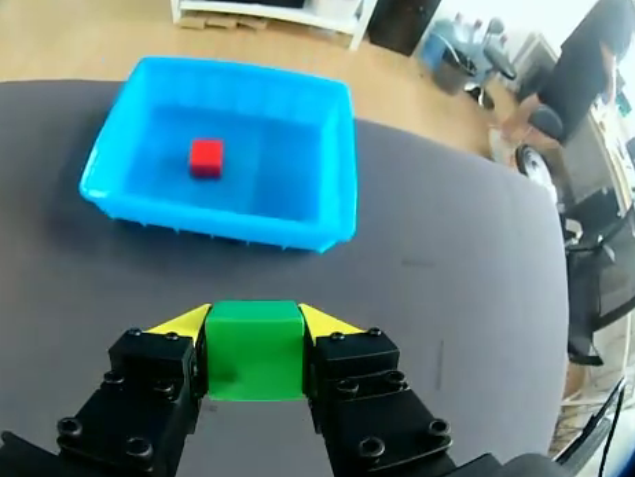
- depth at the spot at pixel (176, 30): 1214 mm
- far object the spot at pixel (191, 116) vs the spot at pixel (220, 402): The spot at pixel (191, 116)
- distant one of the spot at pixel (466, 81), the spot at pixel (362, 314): The spot at pixel (466, 81)
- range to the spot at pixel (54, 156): 232 mm
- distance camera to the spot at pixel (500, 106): 1861 mm
